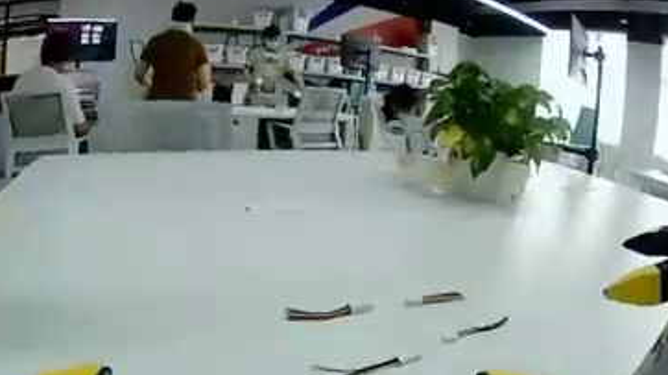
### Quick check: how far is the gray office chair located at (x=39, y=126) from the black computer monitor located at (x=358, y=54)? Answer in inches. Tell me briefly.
Close to 155 inches.

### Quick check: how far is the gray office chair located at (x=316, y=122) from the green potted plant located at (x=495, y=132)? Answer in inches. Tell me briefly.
About 98 inches.

